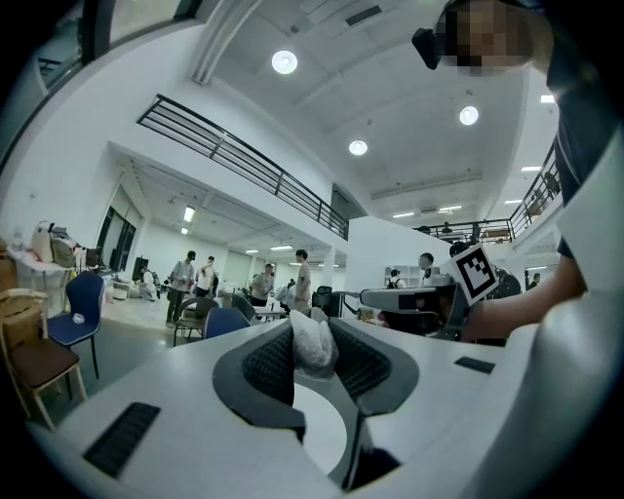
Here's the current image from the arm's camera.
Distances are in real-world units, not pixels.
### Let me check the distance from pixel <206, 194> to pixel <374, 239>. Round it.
about 534 centimetres

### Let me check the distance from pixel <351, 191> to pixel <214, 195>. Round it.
about 567 centimetres

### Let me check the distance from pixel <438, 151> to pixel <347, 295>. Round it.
about 732 centimetres

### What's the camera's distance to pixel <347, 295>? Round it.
about 382 centimetres

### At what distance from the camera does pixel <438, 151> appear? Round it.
about 472 centimetres

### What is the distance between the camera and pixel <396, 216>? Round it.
about 931 centimetres

